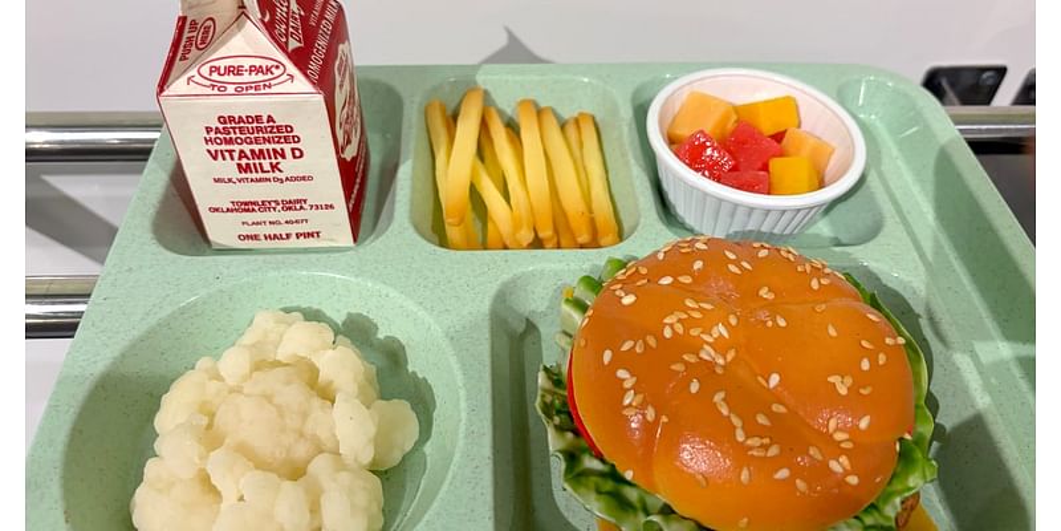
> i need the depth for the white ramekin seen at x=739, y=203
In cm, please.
It's about 40 cm away.
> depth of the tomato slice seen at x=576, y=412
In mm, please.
That's 350 mm.
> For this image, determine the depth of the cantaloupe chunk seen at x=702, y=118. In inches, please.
Approximately 17 in.
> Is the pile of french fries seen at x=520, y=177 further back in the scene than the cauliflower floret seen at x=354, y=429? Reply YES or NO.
YES
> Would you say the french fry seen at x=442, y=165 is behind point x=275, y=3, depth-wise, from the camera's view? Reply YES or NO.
YES
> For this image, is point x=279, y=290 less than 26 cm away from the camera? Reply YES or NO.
NO
